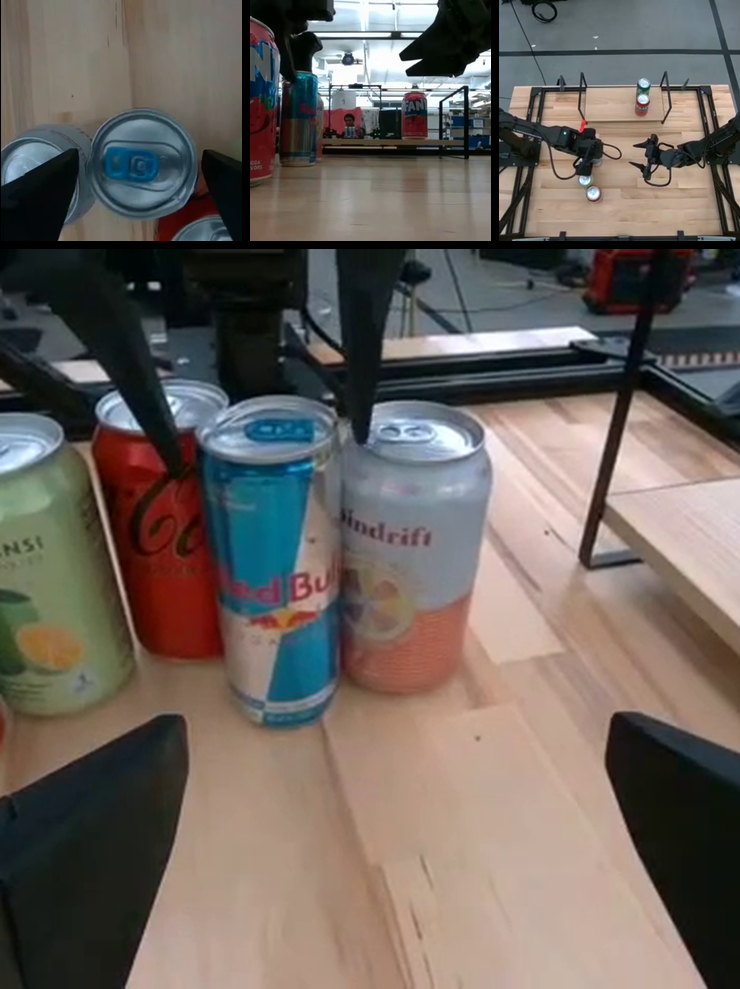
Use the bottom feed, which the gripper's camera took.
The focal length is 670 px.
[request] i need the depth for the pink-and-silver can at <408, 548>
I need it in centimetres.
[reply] The camera is 26.5 centimetres from the pink-and-silver can at <408, 548>.
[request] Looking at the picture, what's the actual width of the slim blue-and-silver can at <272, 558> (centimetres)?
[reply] About 4.7 centimetres.
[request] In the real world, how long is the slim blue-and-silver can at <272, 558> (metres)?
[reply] Maybe 0.140 metres.
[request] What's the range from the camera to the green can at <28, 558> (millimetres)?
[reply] Close to 250 millimetres.
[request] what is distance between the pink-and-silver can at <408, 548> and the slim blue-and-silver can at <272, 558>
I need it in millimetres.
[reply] Just about 56 millimetres.
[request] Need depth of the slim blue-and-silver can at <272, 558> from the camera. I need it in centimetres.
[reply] Depth: 24.6 centimetres.
